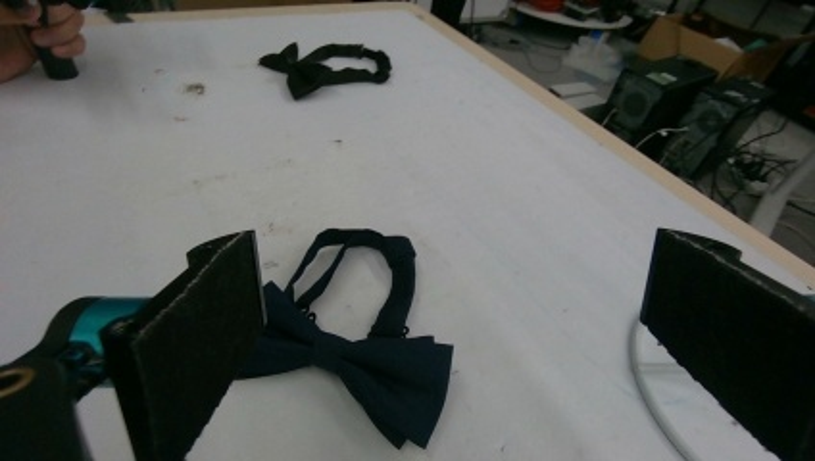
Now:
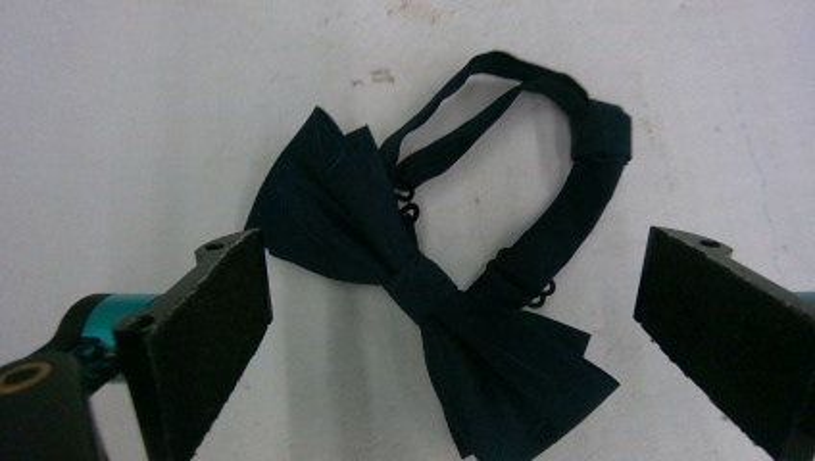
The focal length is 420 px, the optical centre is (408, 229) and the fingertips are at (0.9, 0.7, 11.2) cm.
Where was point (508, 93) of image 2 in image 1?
[341, 249]
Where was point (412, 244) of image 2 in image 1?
[316, 328]
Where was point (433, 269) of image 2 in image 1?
[334, 337]
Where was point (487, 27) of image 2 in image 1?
[320, 226]
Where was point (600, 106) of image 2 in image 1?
[390, 238]
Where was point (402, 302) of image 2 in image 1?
[322, 362]
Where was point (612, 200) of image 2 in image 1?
[417, 276]
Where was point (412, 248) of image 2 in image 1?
[317, 329]
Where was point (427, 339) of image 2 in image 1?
[346, 376]
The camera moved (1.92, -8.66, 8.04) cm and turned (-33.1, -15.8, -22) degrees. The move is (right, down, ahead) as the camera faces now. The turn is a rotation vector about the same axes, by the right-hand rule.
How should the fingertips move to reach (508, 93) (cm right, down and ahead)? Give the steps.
Match in image 1: (341, 249)
Lens distortion: small
With the camera's turn undone = (341, 249) rotated by (33.1, 15.8, 22) degrees = (507, -20)
Disparity in y = -20 - 93 = -113 px
Pixels from centre = -20 - 229 = -249 px
Depth = (focal length * move down - pixels from centre * move ahead) / disparity = (420 * (-8.66) - (-249) * 8.04) / (-113) = (-3637.2 - (-2001.96)) / (-113) = -1635.24 / (-113) = 14.5 cm
Right of the camera = (x - centre x) * depth / focal length = (508 - 408) * 14.5 / 420 = 3.5 cm
Down from the camera = (y - centre y) * depth / focal length = (93 - 229) * 14.5 / 420 = -4.7 cm
From the fingertips = (right, down, depth) - fingertips = (3.5, -4.7, 14.5) - (0.9, 0.7, 11.2) = (2.6, -5.4, 3.3) cm
Would closing now pinch that exact spot? no
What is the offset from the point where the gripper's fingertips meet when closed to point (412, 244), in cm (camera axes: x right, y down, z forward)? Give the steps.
Match in image 1: (316, 328)
Lens distortion: small
With the camera's turn undone = (316, 328) rotated by (33.1, 15.8, 22) degrees = (450, 62)
Disparity in y = 62 - 244 = -182 px
Pixels from centre = 62 - 229 = -167 px
Depth = (focal length * move down - pixels from centre * move ahead) / disparity = (420 * (-8.66) - (-167) * 8.04) / (-182) = (-3637.2 - (-1342.68)) / (-182) = -2294.52 / (-182) = 12.6 cm
Right of the camera = (x - centre x) * depth / focal length = (412 - 408) * 12.6 / 420 = 0.1 cm
Down from the camera = (y - centre y) * depth / focal length = (244 - 229) * 12.6 / 420 = 0.5 cm
From the fingertips = (right, down, depth) - fingertips = (0.1, 0.5, 12.6) - (0.9, 0.7, 11.2) = (-0.8, -0.2, 1.4) cm
Would closing now pinch that exact spot? maybe
